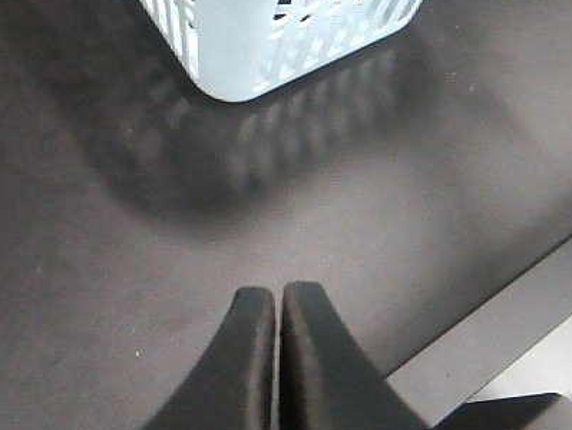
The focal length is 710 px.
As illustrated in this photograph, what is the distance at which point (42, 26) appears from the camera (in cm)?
40.3

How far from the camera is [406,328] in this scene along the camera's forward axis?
0.35m

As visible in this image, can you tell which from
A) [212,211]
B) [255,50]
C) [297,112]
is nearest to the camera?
[255,50]

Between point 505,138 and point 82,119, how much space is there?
0.780 feet

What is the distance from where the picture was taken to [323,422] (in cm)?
7.9

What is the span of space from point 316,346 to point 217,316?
256 millimetres

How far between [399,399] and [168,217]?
289 millimetres

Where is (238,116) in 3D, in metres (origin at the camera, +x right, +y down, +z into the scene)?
(-0.026, -0.055, 0.394)

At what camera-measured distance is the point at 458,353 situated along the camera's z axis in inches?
11.82

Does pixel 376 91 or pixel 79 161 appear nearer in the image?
pixel 79 161

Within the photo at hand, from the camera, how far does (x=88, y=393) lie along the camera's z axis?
325 millimetres

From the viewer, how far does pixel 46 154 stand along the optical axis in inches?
14.58

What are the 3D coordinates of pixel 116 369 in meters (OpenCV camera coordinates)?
(-0.076, 0.070, 0.330)

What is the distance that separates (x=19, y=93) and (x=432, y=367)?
0.26 m

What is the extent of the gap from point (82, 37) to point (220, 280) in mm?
166

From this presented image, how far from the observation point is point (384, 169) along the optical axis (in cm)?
39.0

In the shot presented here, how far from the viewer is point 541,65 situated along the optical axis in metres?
0.43

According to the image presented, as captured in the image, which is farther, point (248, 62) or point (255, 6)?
point (248, 62)

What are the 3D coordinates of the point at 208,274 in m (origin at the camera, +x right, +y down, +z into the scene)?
(-0.038, 0.029, 0.354)

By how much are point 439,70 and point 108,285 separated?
22.9 cm

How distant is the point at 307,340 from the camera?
97 mm

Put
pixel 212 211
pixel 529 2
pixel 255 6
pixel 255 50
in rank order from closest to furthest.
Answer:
pixel 255 6 < pixel 255 50 < pixel 212 211 < pixel 529 2

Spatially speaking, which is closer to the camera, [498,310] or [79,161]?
[498,310]
